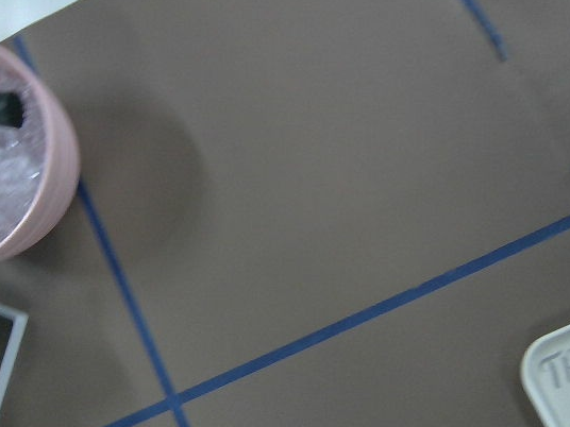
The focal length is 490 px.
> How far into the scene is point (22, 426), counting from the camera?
0.451 meters
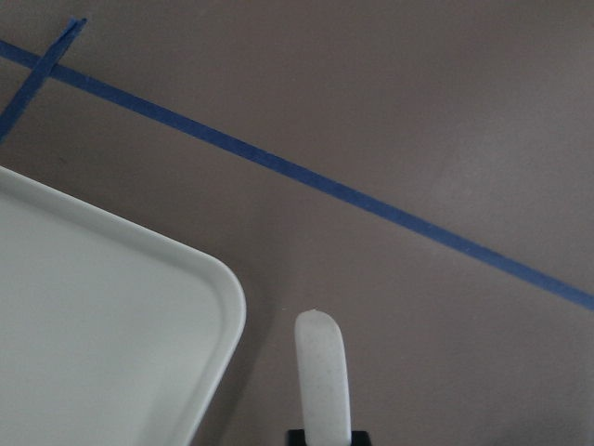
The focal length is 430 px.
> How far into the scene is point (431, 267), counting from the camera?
0.267 meters
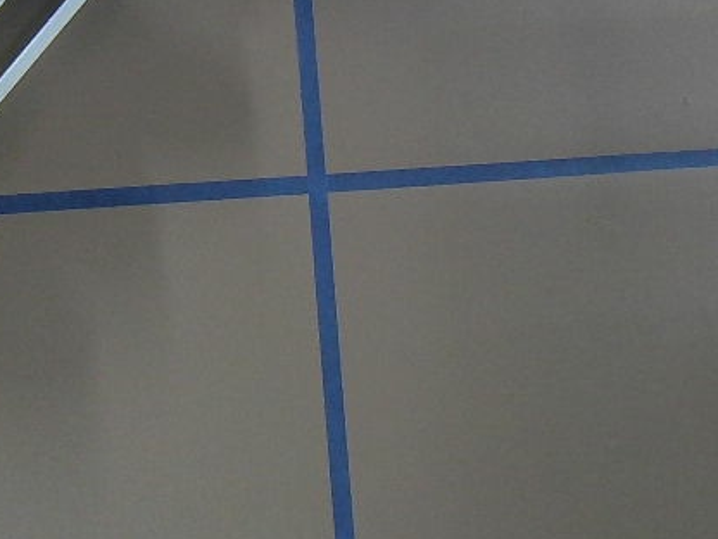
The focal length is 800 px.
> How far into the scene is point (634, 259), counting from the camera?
0.429 meters
